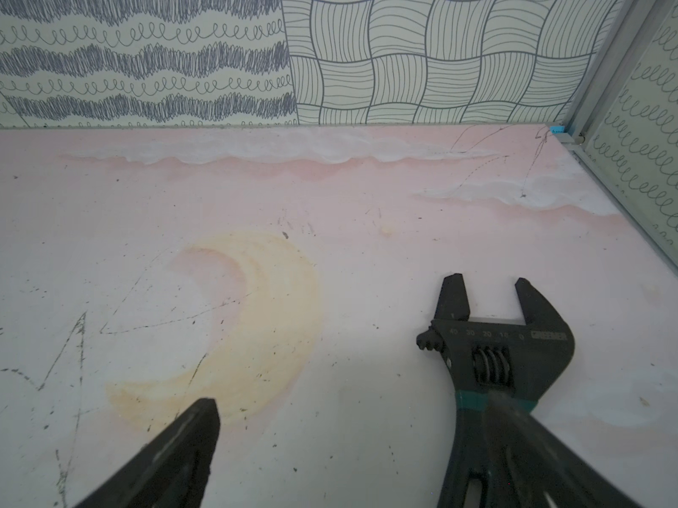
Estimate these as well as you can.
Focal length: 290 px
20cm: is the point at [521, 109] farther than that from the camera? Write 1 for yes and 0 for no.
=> 1
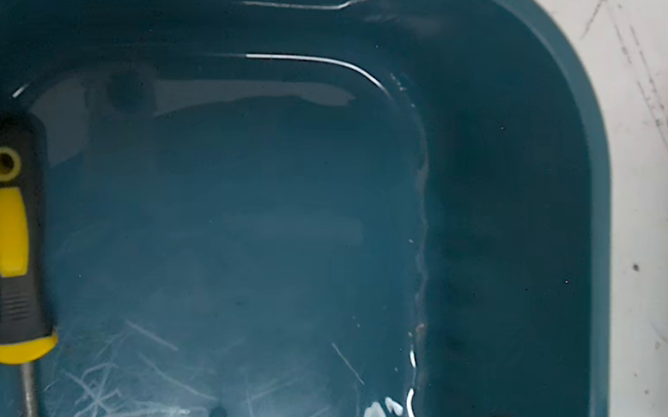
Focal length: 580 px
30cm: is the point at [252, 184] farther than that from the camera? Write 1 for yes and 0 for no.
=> 0
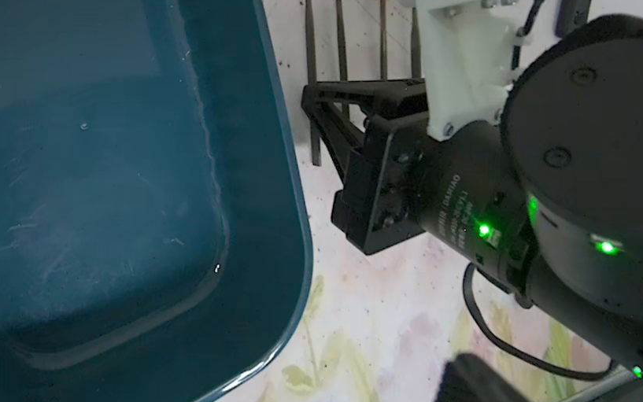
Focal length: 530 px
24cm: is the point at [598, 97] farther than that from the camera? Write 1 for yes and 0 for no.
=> 0
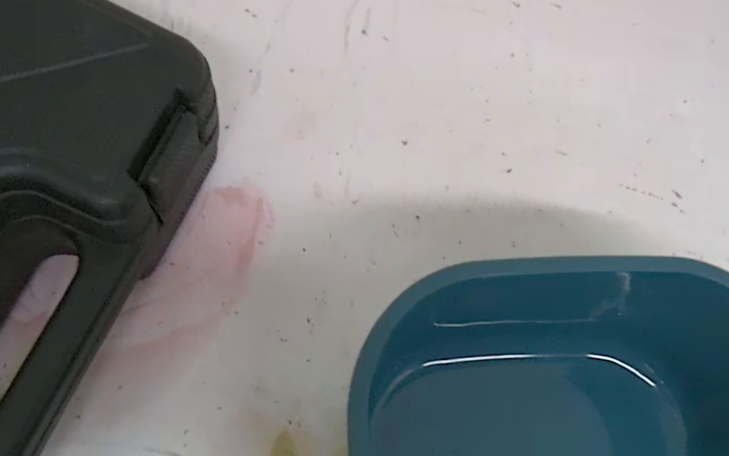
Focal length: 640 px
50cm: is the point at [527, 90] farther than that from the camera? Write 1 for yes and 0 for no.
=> 0
